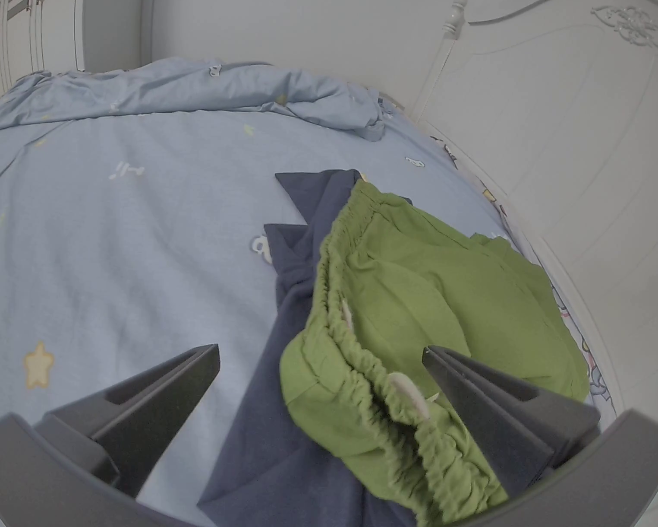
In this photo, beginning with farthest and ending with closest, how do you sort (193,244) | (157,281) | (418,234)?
(418,234)
(193,244)
(157,281)

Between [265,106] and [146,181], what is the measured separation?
1.160 ft

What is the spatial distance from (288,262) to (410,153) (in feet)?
1.540

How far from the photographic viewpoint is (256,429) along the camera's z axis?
0.376ft

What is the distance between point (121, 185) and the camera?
190mm

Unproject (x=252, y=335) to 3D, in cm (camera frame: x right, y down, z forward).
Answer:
(-5.5, 5.3, 15.4)

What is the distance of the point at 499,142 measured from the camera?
44.5 cm

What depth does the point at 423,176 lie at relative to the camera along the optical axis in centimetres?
42.8

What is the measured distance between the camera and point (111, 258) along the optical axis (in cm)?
14.4

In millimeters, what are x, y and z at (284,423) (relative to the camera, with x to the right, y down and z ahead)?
(-26, 99, 121)

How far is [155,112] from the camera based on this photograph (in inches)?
12.48

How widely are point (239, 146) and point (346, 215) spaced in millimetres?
253

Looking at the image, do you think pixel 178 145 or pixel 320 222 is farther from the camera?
pixel 178 145

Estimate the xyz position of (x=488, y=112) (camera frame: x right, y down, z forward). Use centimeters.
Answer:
(44.6, -39.9, 45.4)

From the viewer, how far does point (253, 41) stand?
0.827 metres

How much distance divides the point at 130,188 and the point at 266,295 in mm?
210

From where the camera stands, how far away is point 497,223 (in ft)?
1.330

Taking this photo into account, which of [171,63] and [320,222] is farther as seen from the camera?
[171,63]

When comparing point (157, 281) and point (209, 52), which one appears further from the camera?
point (209, 52)

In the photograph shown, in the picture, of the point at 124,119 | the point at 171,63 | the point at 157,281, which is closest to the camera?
the point at 157,281

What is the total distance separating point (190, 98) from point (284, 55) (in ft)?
3.272

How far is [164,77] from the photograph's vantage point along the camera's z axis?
1.035ft

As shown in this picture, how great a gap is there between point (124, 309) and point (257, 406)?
0.121m
